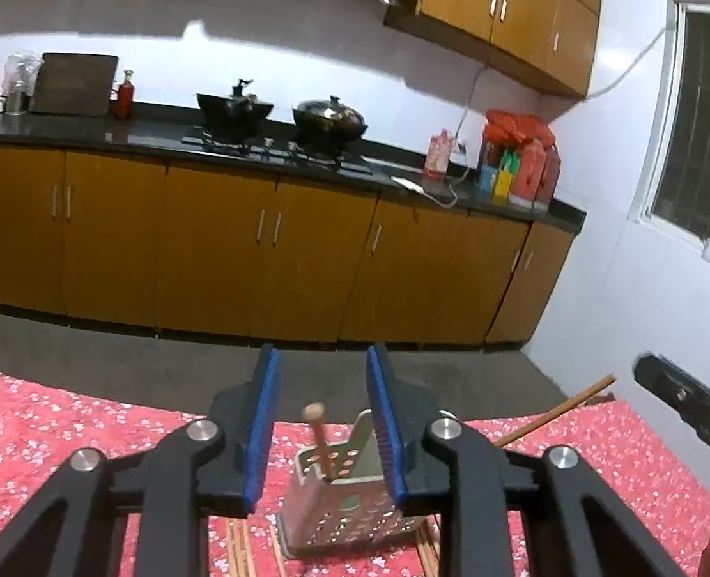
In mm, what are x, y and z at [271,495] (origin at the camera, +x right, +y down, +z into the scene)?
(-78, 206, 344)

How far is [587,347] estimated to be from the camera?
1710 mm

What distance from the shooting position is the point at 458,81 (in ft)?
5.99

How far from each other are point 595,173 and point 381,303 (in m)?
1.31

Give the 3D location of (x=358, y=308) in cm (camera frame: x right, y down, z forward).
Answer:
(1.6, 8.4, 160.7)

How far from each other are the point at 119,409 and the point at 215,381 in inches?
39.53

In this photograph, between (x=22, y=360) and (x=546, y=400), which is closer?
(x=22, y=360)

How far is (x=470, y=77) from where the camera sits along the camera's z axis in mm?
1835

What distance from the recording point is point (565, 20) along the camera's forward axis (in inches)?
56.88

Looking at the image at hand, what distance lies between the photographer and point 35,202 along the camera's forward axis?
3.254 feet

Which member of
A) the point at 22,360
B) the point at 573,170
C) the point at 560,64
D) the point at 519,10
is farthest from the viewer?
the point at 573,170

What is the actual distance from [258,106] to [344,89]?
1.909 ft

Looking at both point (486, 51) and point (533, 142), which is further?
point (533, 142)

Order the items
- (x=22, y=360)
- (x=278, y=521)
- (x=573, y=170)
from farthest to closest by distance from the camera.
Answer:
(x=573, y=170), (x=22, y=360), (x=278, y=521)

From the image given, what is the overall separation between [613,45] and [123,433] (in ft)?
8.00

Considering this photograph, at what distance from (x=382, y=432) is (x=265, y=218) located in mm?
1281

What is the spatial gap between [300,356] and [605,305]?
1.46 metres

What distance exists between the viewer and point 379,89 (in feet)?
5.68

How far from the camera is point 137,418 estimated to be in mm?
365

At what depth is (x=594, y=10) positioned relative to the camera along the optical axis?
1.45 metres

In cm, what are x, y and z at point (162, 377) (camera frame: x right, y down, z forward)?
(-67.0, 32.7, 124.3)

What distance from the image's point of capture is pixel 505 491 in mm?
68
